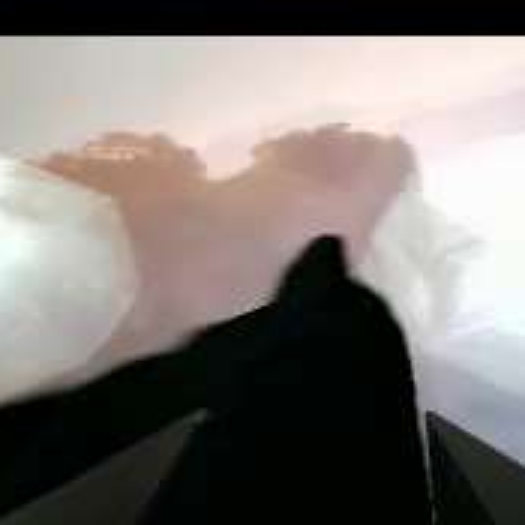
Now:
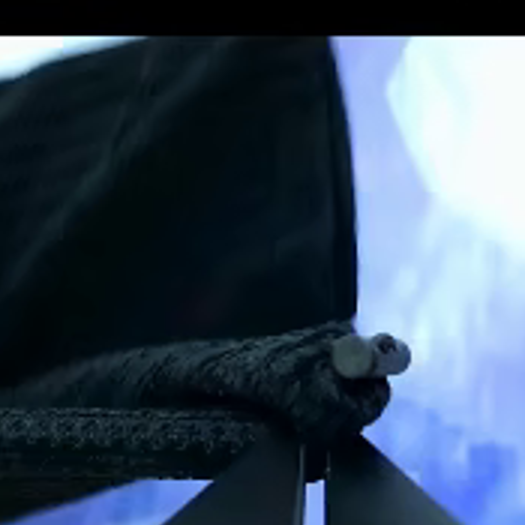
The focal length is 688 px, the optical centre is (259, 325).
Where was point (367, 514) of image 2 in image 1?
on the gripper
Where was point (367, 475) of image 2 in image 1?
on the gripper
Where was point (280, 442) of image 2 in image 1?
on the gripper
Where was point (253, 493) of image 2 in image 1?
on the gripper
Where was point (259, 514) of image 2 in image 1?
on the gripper
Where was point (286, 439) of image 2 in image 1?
on the gripper
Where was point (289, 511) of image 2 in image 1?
on the gripper
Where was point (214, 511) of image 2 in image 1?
on the gripper
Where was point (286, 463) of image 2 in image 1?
on the gripper
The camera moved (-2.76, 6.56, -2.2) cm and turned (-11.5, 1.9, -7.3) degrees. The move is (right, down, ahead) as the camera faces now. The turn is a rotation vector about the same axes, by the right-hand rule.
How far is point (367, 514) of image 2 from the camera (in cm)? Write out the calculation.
Same point in image 1: it moves with the camera, so can't triangulate
Depth ≈ 11.1 cm
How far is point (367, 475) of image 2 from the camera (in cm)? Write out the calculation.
Same point in image 1: it moves with the camera, so can't triangulate
Depth ≈ 12.6 cm
